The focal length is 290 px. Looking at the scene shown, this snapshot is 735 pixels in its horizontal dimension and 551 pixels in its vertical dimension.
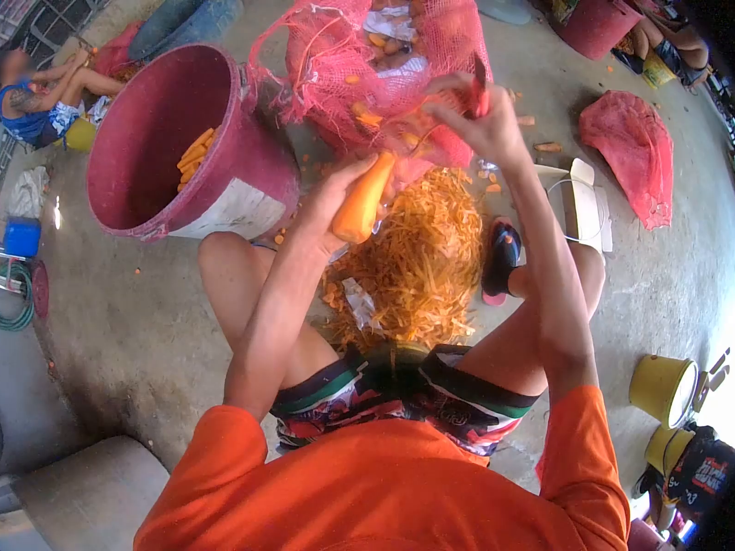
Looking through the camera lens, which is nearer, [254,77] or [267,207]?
[254,77]

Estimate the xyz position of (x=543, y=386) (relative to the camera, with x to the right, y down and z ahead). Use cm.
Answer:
(28.7, 17.4, 36.7)

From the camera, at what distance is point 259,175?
0.555 meters

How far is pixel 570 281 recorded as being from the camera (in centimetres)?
27.4

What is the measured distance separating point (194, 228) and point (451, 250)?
61.5cm

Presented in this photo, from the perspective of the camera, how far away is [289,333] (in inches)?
13.21

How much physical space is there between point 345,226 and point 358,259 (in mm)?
530

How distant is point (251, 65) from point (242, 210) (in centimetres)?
32.2

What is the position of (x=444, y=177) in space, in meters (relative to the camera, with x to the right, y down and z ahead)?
(0.249, -0.308, 0.837)

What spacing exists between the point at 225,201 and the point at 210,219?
0.052 meters

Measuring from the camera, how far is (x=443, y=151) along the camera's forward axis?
1.388ft

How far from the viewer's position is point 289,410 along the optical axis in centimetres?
39.5

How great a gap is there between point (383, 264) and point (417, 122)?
51.0 centimetres

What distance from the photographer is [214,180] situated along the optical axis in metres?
0.408

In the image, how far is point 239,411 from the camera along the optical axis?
1.003ft

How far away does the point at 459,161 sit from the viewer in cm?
43.1

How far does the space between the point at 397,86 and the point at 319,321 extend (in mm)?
709

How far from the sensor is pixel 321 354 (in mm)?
439

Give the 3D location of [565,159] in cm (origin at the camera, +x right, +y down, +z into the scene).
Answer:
(74.5, -42.0, 79.6)
